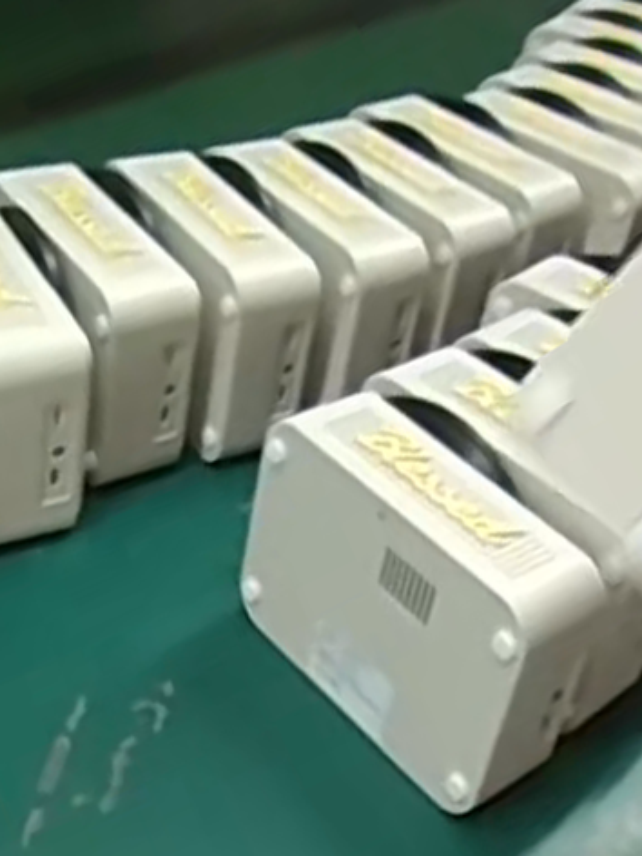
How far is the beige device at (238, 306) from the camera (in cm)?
62.2
